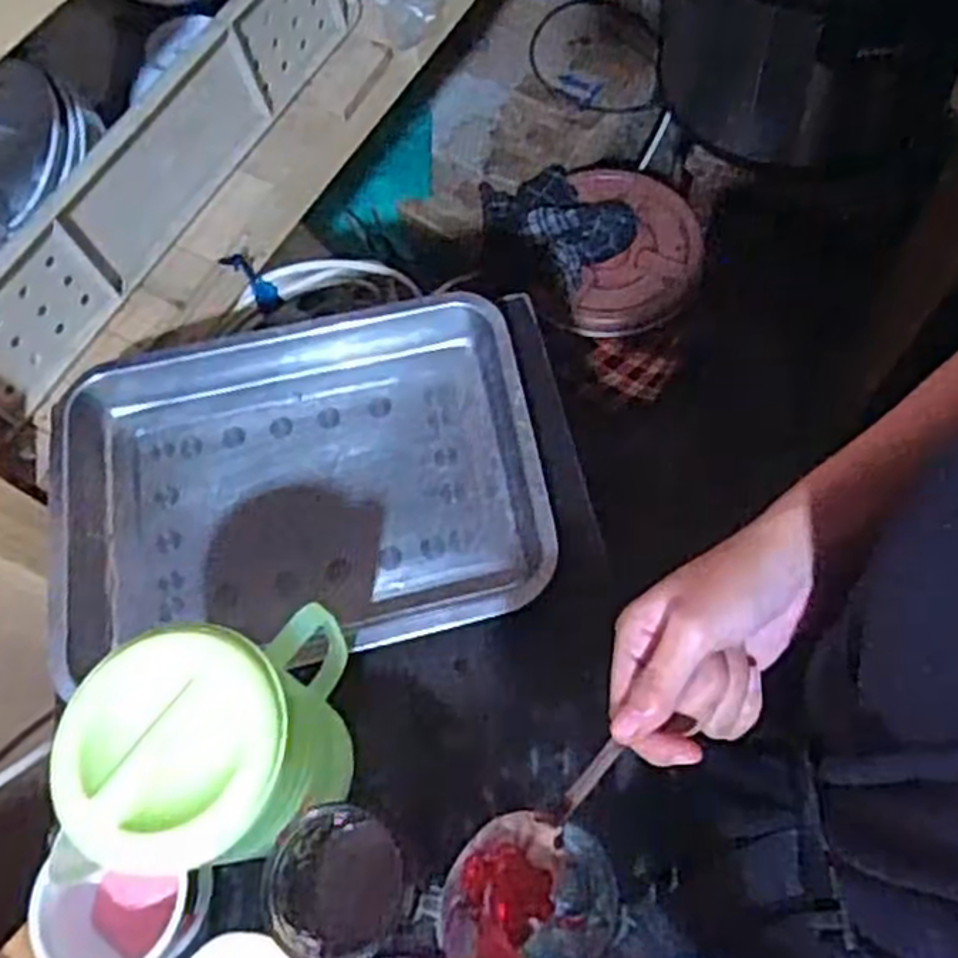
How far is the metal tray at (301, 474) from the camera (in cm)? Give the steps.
Opposite edges: (51, 551), (539, 451)
True size ≈ 36.8 cm
Size in pixels = √((539 - 51)² + (551 - 451)²) = 498 px
Focal length ≈ 930 px
Distance = focal length · true size / size in pixels = 930 · 36.8 / 498 = 68.7 cm
